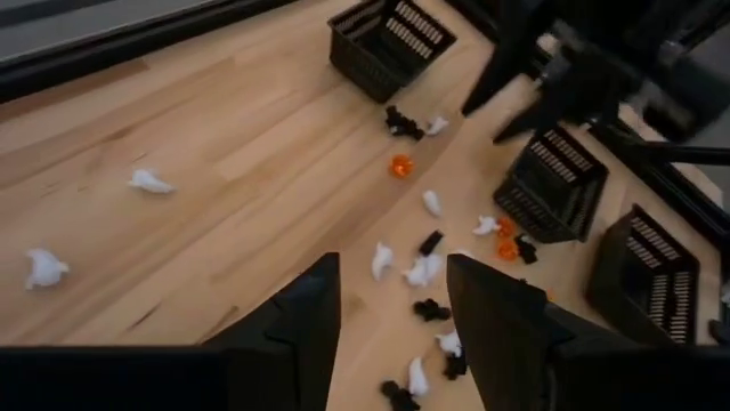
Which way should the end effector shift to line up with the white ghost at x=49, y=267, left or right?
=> Left
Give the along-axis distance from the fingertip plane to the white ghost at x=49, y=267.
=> 12.0 cm
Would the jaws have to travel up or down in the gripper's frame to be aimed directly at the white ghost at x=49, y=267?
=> Down
